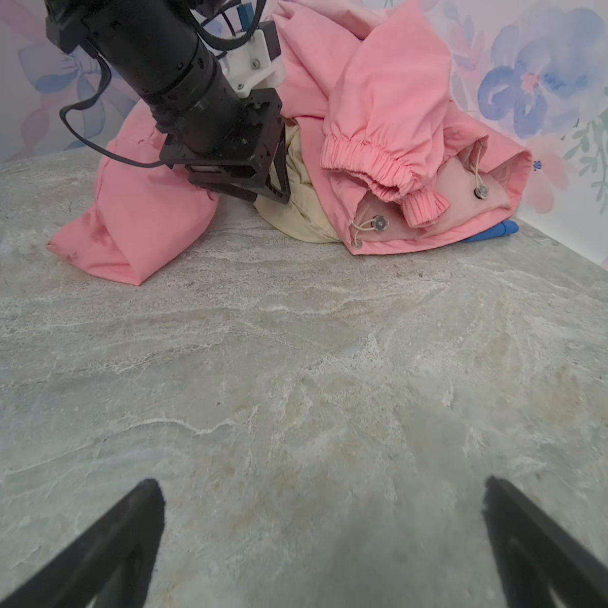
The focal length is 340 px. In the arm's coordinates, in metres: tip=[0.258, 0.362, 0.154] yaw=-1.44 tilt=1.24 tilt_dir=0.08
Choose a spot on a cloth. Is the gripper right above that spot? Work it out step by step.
Cloth: at (298, 218)
Where the gripper would land: (286, 579)
Error right in the picture: about -0.009 m (measured parallel to the ground, though from here the point appears right of the landing spot)
Error up in the picture: about 0.298 m
Picture right, in the arm's axes = (cos(yaw), sin(yaw)) = (cos(-1.44), sin(-1.44)) = (0.130, -0.991)
Picture up, in the arm's axes = (-sin(yaw), cos(yaw)) = (0.991, 0.130)
Move = error right * picture right + error up * picture up = -0.009 * (0.130, -0.991) + 0.298 * (0.991, 0.130) = (0.294, 0.048) m
Target = tip + move = (0.258, 0.362) + (0.294, 0.048) = (0.552, 0.410) m
Distance to move = sqrt(0.294^2 + 0.048^2) = 0.298 m
Lined up (within 0.02 m)? 0.298 >= 0.02, so no
